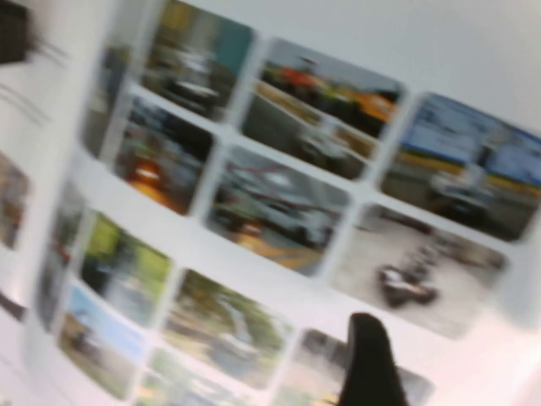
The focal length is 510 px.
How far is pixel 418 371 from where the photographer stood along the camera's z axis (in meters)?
0.149

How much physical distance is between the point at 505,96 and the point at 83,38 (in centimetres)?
16.3

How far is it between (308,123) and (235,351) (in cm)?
7.5

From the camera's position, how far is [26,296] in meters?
0.245

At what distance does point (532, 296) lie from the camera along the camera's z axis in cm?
13.7

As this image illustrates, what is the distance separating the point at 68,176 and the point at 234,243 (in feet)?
0.258

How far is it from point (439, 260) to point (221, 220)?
0.212ft

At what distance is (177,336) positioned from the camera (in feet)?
0.555

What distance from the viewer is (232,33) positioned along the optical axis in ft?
0.494

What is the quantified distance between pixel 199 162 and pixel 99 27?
0.302ft

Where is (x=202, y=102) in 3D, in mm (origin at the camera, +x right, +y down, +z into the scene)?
(-20, -34, 156)

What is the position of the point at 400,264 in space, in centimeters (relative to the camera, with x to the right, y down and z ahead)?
(3.7, 1.4, 14.4)

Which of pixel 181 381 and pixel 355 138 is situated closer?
pixel 355 138

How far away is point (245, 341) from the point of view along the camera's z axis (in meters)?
0.161

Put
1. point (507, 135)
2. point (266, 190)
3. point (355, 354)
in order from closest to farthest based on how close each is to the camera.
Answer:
point (355, 354) → point (507, 135) → point (266, 190)

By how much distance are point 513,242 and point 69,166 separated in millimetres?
154

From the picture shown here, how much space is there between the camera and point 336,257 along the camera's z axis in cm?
14.8

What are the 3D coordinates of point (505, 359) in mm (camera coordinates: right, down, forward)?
(65, 40, 142)

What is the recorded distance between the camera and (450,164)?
0.446ft

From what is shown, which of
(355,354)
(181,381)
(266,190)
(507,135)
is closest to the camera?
(355,354)

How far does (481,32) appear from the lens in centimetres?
12.9

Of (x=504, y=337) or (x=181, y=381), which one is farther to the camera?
(x=181, y=381)

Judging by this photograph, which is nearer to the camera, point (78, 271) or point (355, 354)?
point (355, 354)
